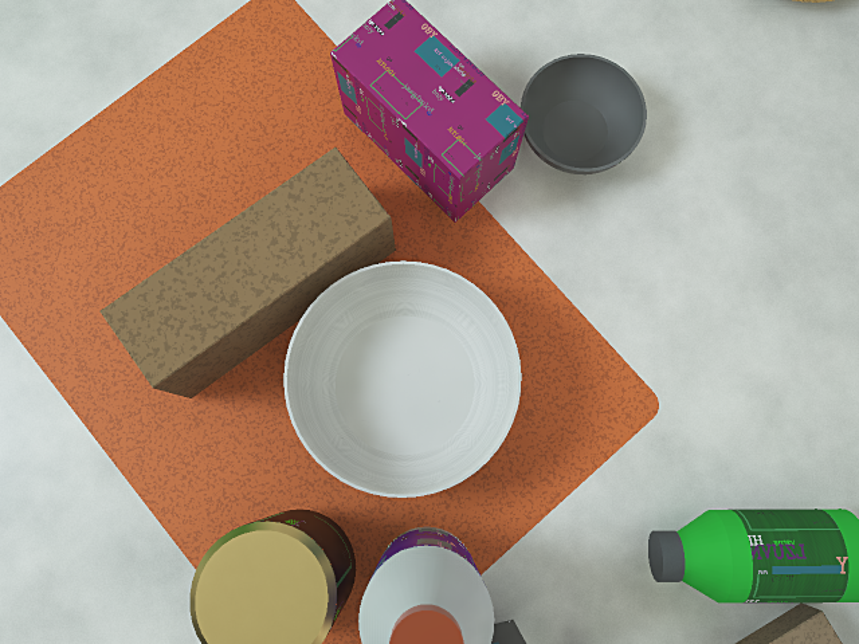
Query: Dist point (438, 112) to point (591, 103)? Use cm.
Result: 14.4 cm
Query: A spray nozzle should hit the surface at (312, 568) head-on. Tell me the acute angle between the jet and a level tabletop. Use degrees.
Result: 89°
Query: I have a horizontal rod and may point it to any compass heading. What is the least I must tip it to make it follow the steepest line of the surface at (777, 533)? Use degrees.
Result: 34°
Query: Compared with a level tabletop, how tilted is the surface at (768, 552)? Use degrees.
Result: 11°
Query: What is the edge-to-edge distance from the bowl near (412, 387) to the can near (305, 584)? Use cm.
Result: 2.7 cm
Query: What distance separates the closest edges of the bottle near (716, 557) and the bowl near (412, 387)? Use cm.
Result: 11.0 cm
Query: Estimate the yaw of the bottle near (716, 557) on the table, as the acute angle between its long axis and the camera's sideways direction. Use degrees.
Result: 0°
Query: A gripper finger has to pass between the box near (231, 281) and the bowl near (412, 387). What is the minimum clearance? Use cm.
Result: 0.8 cm
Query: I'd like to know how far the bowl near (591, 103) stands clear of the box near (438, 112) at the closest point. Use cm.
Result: 1.0 cm
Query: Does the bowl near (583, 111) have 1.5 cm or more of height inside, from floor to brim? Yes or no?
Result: yes
